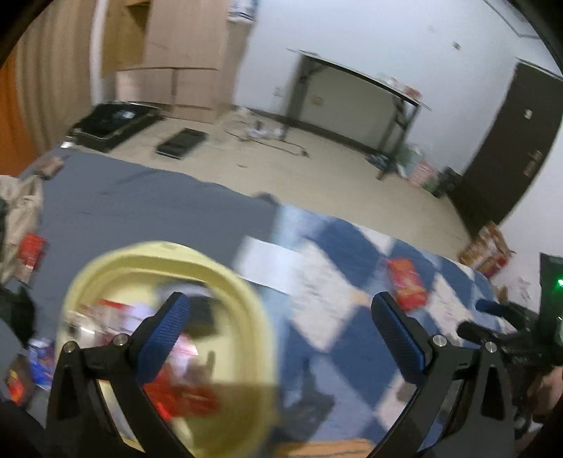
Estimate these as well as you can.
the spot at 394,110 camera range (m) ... 1.5
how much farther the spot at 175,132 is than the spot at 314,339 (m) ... 1.1
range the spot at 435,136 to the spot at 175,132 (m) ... 2.2
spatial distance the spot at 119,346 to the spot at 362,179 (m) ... 1.7
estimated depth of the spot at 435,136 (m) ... 1.5
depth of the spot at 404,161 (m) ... 1.7
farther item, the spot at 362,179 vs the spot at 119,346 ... spot at 362,179
